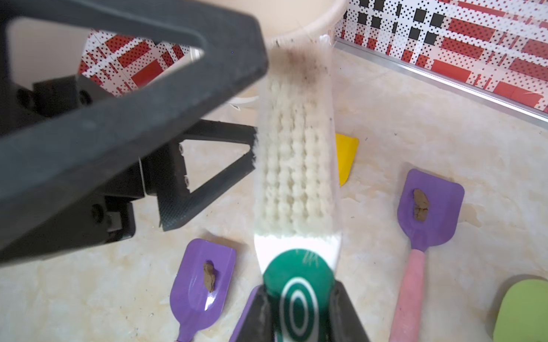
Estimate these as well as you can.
What's the depth of the spot at pixel column 416, row 14 in this frame, in centimetres? Just the number. 42.0
how far between the spot at pixel column 98, row 230 and the spot at pixel column 422, row 182
[centimetres] Just the number. 34.7
Has the spot at pixel column 464, row 340 got more than 11 centimetres of space between it and the camera? Write 1 for yes and 0 for no. 1
Would the spot at pixel column 98, row 230 be farther from the viewpoint than the spot at pixel column 422, row 182? Write 1 for yes and 0 for no. 0
If I'm looking through this camera, how far away is the spot at pixel column 546, row 206, in centimetres? Just the number. 29.5
The spot at pixel column 513, row 20 is how far from the camera, in centimetres? Just the number. 33.7
